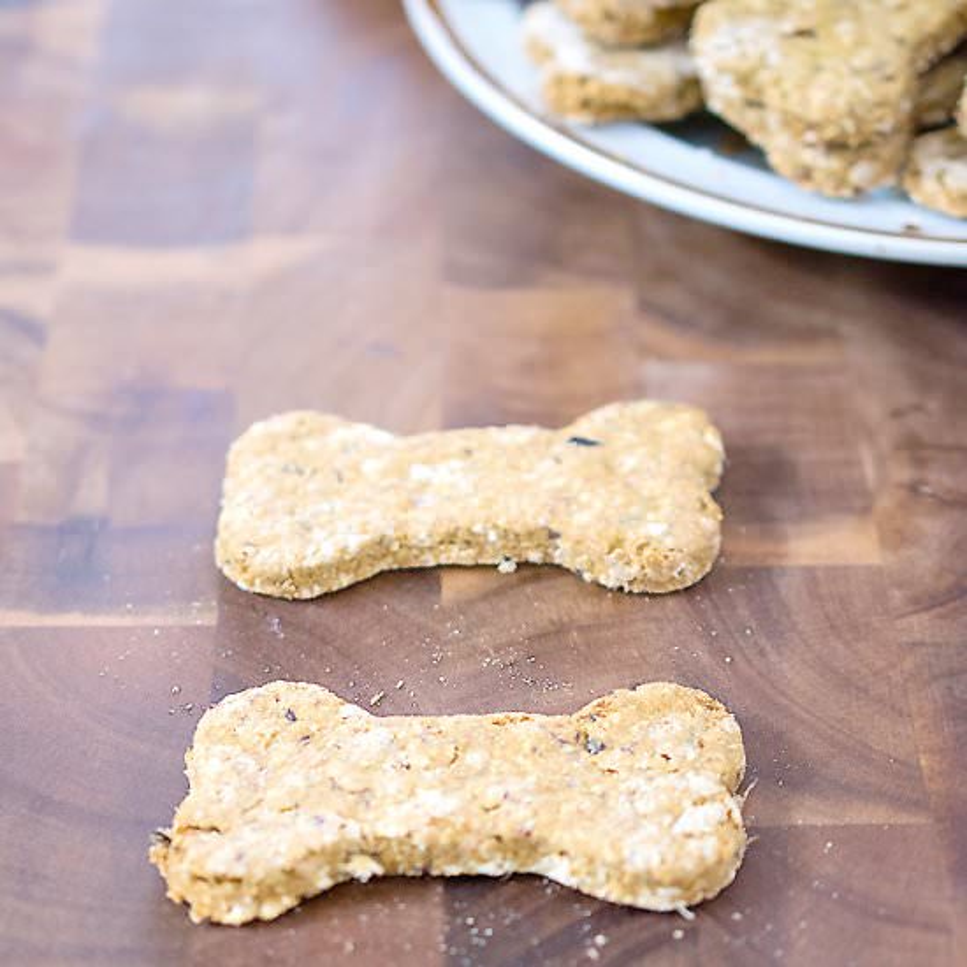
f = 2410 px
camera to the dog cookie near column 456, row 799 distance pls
about 0.36 meters
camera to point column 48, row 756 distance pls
about 0.38 meters
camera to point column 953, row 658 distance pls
about 0.39 meters
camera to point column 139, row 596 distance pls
about 0.40 meters
